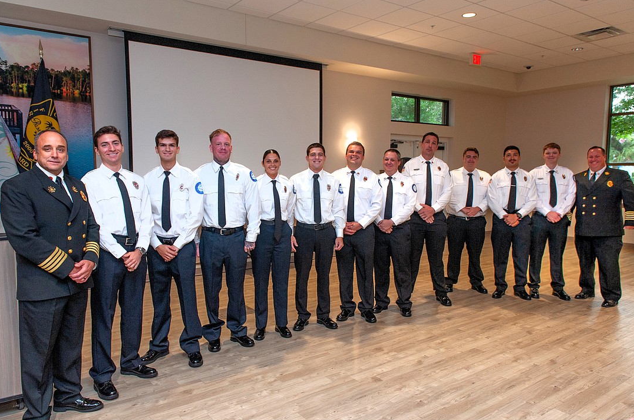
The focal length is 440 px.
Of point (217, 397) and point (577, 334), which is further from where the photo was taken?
point (577, 334)

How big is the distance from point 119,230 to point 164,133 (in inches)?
32.5

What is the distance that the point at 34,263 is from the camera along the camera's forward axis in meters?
2.53

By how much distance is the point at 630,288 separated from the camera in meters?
5.93

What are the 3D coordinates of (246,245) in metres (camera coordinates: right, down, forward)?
(-0.61, 0.31, 3.88)

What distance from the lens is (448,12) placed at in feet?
21.3

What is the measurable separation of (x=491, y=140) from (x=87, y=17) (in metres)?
9.26

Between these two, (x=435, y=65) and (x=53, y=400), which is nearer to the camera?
(x=53, y=400)

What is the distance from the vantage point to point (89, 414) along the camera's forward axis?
279cm

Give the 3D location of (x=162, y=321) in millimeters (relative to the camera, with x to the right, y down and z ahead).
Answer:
(-1262, 917, 3641)

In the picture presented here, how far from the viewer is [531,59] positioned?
30.0 feet

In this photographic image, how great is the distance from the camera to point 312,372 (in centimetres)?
338

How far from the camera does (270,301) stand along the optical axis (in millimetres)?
5374

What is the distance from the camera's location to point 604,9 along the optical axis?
635cm

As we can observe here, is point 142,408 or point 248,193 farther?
point 248,193

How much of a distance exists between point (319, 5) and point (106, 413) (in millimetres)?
5535

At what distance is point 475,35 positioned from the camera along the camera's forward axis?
7567 mm

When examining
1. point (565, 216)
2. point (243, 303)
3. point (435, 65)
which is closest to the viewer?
point (243, 303)

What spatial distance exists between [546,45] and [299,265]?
686 centimetres

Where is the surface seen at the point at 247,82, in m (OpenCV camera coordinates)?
(-1.11, -2.04, 7.09)

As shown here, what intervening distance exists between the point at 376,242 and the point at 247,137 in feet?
11.1

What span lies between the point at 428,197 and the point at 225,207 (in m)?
2.46

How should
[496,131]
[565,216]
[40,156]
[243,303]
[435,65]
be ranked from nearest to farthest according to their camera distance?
1. [40,156]
2. [243,303]
3. [565,216]
4. [435,65]
5. [496,131]
